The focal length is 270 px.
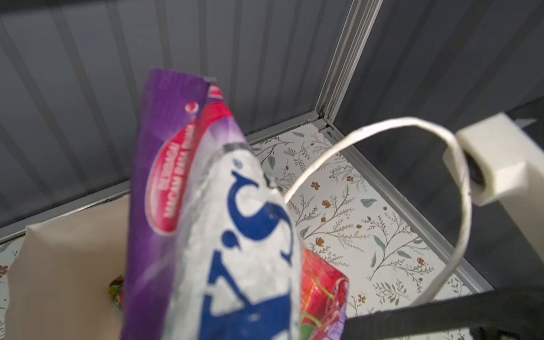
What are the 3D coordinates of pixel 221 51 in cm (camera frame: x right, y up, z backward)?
(-8.2, 17.4, -43.0)

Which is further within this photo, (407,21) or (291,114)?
(291,114)

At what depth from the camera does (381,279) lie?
44.5cm

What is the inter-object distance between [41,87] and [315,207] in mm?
438

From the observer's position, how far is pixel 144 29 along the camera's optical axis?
1.119 ft

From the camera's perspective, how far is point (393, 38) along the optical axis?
521 mm

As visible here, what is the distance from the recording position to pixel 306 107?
0.673m

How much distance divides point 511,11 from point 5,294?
0.745m

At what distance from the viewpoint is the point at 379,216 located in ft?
1.695

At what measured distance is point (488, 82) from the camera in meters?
0.429

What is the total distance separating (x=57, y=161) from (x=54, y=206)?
0.319 ft

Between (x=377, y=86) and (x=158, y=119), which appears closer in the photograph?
(x=158, y=119)

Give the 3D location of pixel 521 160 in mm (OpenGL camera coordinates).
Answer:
(104, 4, -128)

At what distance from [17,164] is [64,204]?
0.110 metres

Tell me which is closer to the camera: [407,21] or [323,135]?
[407,21]

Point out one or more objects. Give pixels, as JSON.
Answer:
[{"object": "purple packet", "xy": [222, 256]}]

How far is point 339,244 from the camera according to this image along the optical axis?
0.468 meters

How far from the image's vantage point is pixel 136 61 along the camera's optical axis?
0.360 m
